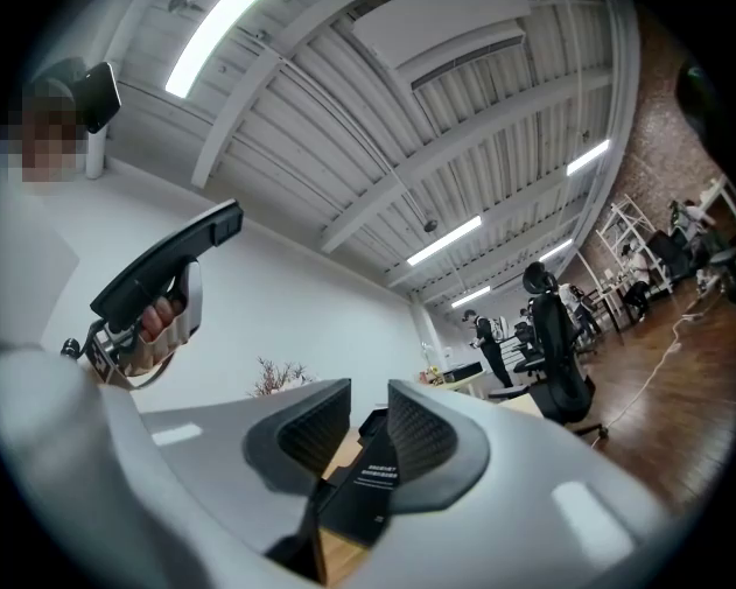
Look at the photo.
[INFO] depth reading for the point at column 305, row 302 (m): 1.91
[INFO] larger camera distance the point at column 517, row 198 or the point at column 217, row 307: point at column 517, row 198
[INFO] Euclidean distance the point at column 229, row 346 to the point at column 358, row 339 (m): 1.55
[INFO] closest to lens, the point at column 380, row 391 or the point at column 516, row 232: point at column 380, row 391
[INFO] Euclidean the point at column 516, row 232–the point at column 517, row 198 (m): 1.37
